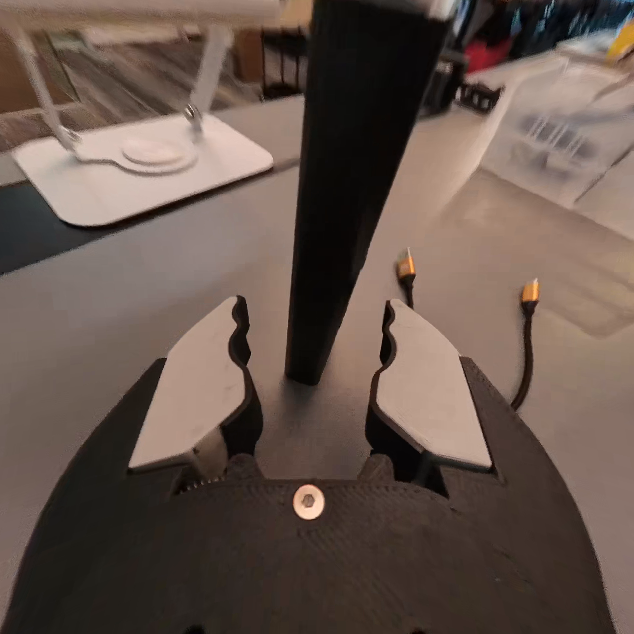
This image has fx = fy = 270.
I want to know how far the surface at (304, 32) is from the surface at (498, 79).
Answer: 180.8 centimetres
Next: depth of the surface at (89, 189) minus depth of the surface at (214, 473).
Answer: 18.3 centimetres
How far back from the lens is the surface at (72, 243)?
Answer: 21.6 centimetres
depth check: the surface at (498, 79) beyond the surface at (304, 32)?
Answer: no
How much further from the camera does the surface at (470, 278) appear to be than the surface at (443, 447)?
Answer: 19.0 centimetres
